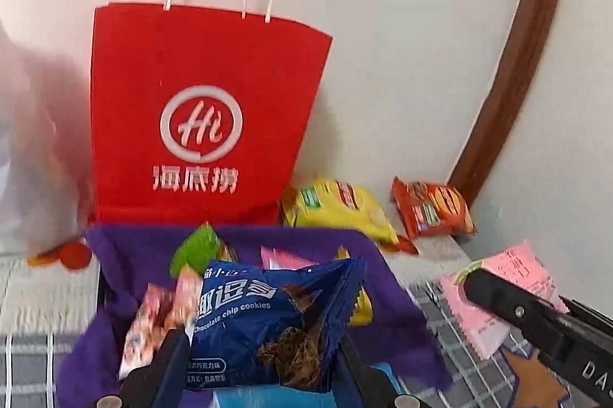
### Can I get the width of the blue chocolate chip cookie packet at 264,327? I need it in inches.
about 2.0 inches

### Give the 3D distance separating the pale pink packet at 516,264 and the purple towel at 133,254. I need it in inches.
about 14.0 inches

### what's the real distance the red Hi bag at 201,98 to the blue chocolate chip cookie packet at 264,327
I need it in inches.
about 10.6 inches

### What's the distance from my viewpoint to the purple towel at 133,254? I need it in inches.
about 14.5 inches

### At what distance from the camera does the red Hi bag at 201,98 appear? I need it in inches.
about 12.3 inches

